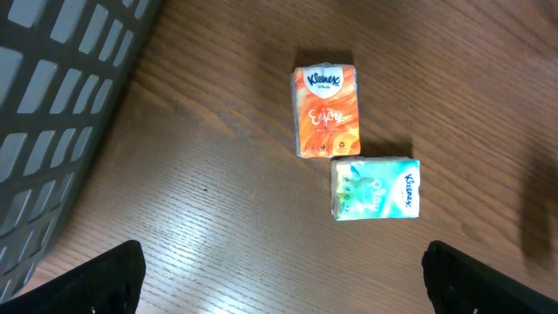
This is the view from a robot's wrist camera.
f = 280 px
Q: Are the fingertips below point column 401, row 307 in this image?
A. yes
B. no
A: B.
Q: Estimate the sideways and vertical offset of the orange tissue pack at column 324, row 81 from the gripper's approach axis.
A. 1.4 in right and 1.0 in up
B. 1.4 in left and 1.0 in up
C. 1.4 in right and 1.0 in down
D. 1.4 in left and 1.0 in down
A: A.
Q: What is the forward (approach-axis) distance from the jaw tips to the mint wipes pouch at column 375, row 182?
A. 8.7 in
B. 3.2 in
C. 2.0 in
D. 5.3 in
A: D.
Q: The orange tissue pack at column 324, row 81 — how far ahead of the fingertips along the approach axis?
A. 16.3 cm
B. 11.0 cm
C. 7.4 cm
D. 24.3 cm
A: A.
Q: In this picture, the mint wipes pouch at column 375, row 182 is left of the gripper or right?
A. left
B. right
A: B.
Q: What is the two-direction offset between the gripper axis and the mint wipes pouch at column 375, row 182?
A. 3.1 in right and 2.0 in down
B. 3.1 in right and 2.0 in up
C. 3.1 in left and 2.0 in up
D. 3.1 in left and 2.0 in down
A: A.
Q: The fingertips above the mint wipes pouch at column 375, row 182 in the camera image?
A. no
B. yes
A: A.
